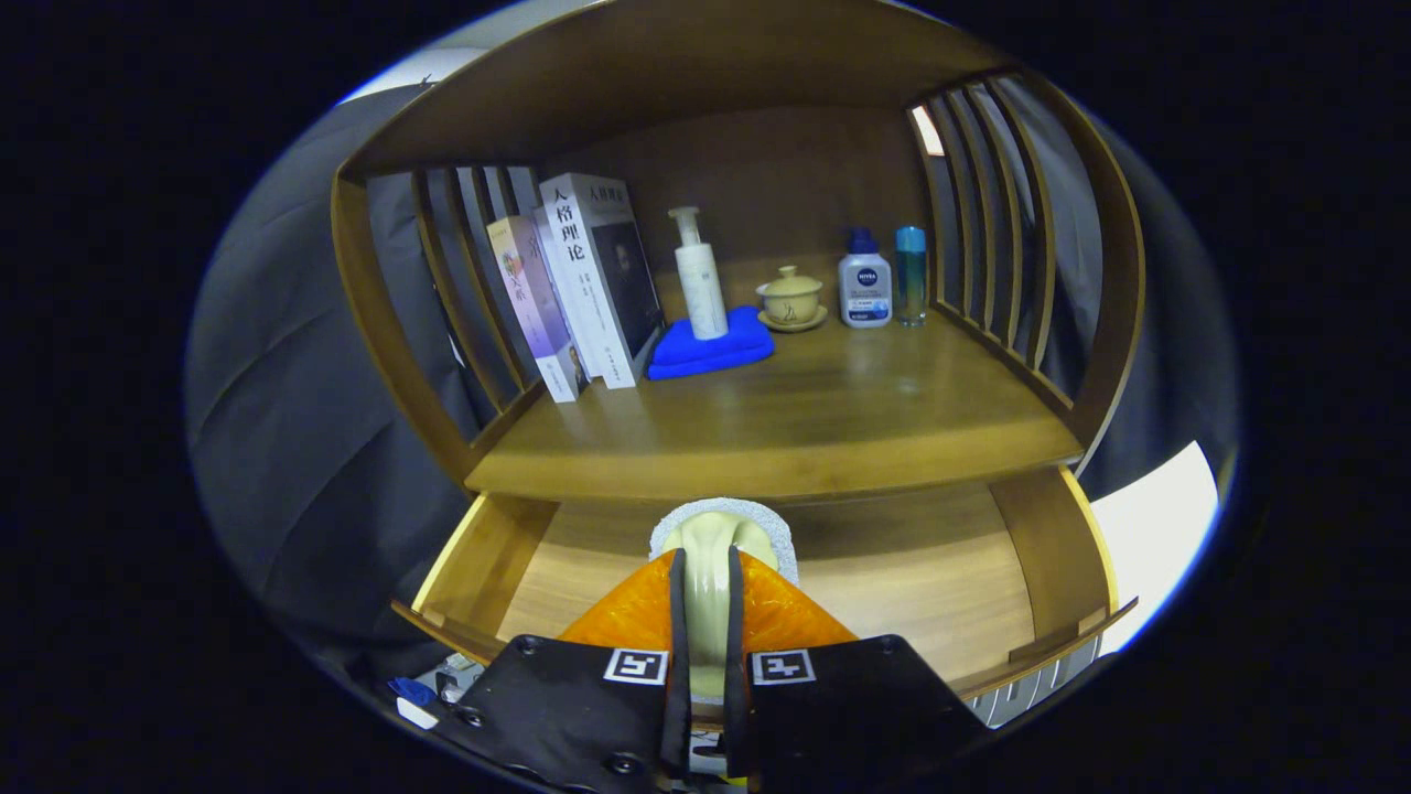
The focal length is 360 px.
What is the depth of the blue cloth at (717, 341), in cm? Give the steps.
Physical size: about 12.6 cm
Edge pixels: (653, 356), (767, 330)
Size in pixels = sqrt((767 - 653)^2 + (356 - 330)^2) = 117 px
Depth = focal length * physical size / size in pixels = 360 * 12.6 / 117 = 38.8 cm
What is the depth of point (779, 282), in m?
0.40
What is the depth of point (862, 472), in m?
0.21
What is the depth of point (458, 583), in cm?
21.6
